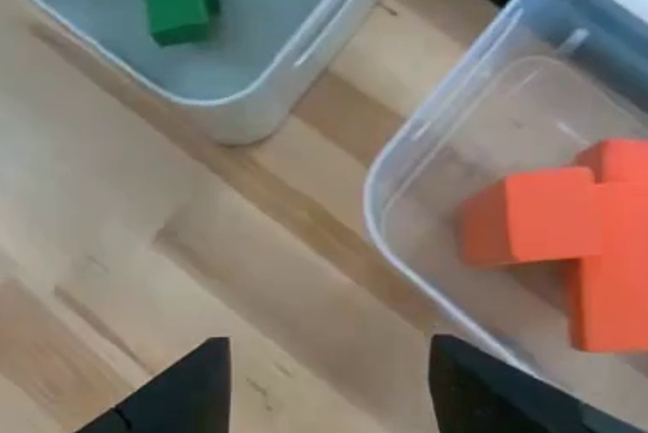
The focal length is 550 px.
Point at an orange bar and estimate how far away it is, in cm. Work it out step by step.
Position in the image: (618, 279)
Edge pixels: (618, 183), (618, 349)
Span in pixels = 349 - 183 = 166 px
True span: about 5.9 cm
Distance from the camera = focal length * true span / span in pixels = 550 * 5.9 / 166 = 19.5 cm
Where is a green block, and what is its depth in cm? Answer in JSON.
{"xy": [176, 2], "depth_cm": 23.2}
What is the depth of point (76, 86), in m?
0.264
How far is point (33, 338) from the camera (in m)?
0.256
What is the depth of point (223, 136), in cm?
23.3
